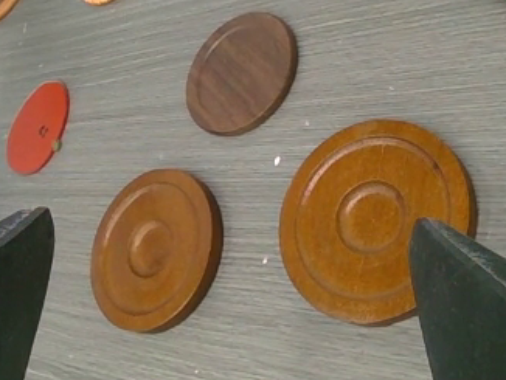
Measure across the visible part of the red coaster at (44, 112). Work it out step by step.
Real span ~ 8.7 cm
Opposite edges: (25, 175), (50, 80)
Span in the image = sqrt((50 - 25)**2 + (175 - 80)**2) = 98 px
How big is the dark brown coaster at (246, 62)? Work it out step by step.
Real span ~ 8.8 cm
Opposite edges: (204, 127), (280, 20)
Span in the image = sqrt((280 - 204)**2 + (127 - 20)**2) = 131 px
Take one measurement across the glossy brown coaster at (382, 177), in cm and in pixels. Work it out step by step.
Real span ~ 10.9 cm
Opposite edges: (307, 301), (436, 136)
Span in the image = sqrt((436 - 307)**2 + (301 - 136)**2) = 209 px
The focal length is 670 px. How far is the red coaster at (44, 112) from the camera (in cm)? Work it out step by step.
Distance = focal length * real span / span in the image = 670 * 8.7 / 98 = 59.5 cm
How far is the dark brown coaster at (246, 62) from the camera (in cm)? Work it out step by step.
Distance = focal length * real span / span in the image = 670 * 8.8 / 131 = 45.0 cm
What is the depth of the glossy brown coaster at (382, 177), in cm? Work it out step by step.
Distance = focal length * real span / span in the image = 670 * 10.9 / 209 = 34.9 cm
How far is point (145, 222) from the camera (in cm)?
45.5
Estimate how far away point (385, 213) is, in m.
0.351
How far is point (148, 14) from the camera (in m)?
0.545
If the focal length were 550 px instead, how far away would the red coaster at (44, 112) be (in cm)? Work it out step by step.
Distance = focal length * real span / span in the image = 550 * 8.7 / 98 = 48.8 cm
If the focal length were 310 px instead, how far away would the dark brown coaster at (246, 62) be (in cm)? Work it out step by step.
Distance = focal length * real span / span in the image = 310 * 8.8 / 131 = 20.8 cm
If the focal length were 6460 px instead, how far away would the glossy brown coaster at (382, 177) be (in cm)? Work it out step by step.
Distance = focal length * real span / span in the image = 6460 * 10.9 / 209 = 336.9 cm
